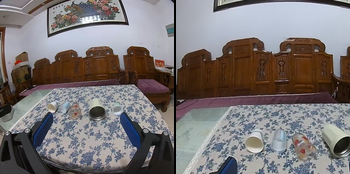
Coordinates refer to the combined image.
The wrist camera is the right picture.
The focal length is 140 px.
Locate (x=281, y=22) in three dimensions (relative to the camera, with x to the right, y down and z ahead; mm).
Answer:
(179, -790, 1551)

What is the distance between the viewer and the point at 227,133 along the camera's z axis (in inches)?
25.35

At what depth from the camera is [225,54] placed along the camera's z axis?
66.99 inches

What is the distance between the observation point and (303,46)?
5.050 ft

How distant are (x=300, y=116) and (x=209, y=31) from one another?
1.651 metres

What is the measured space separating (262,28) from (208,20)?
31.38 inches

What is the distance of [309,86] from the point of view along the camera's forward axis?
5.009 ft

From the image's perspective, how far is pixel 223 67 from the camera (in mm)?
1707

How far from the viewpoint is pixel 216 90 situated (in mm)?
1712

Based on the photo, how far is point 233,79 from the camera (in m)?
1.682

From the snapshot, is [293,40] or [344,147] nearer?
[344,147]

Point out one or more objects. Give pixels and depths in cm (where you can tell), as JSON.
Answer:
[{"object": "cream steel-lined tumbler", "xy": [337, 143]}, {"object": "white paper cup", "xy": [255, 142], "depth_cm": 48.9}, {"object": "bare glass tabletop", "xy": [189, 131]}, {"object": "carved wooden sofa", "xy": [257, 76], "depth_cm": 163.3}, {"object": "clear plastic cup", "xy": [278, 140]}]

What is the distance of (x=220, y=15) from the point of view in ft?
5.408

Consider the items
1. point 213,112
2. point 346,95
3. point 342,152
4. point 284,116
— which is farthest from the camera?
point 346,95

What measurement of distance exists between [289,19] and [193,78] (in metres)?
1.431

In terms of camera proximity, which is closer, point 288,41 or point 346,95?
point 346,95

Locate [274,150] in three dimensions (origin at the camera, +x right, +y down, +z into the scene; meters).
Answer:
(0.038, 0.234, 0.482)

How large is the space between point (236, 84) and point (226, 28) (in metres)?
0.743
